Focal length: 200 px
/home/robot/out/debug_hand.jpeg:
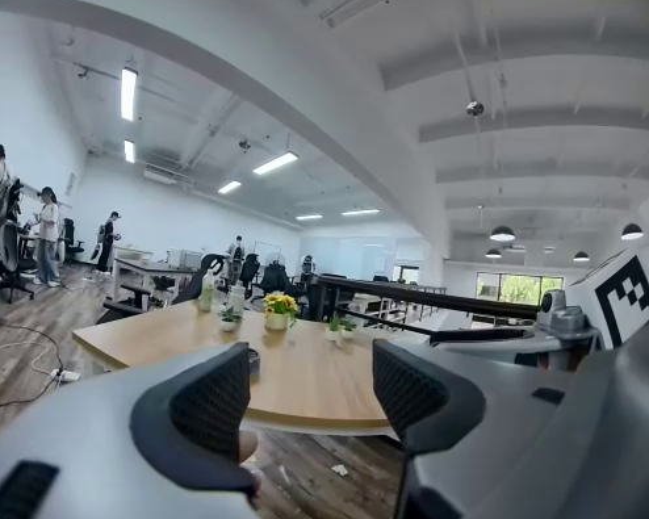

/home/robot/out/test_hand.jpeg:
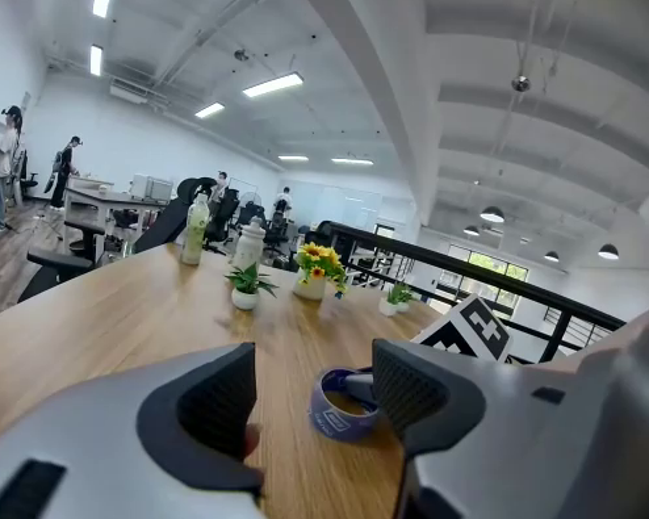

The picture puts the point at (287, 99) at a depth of 3.6 meters.
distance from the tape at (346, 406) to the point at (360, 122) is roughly 5.0 meters
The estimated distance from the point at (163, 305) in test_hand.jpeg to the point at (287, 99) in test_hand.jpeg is 4.9 meters.
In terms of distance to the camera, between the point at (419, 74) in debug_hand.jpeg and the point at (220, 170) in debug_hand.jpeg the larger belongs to the point at (220, 170) in debug_hand.jpeg.
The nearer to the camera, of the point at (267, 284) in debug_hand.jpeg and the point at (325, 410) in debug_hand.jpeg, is the point at (325, 410) in debug_hand.jpeg.
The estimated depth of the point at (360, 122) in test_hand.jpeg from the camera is 3.9 meters.
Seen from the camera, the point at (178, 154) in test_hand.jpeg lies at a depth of 4.0 meters.
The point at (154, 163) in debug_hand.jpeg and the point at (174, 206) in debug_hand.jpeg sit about 1.3 meters from each other.
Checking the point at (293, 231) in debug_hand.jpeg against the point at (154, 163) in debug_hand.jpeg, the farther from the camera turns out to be the point at (293, 231) in debug_hand.jpeg.
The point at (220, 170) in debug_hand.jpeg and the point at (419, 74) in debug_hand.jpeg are 5.4 meters apart.
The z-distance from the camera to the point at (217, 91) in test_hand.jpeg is 3.4 meters.
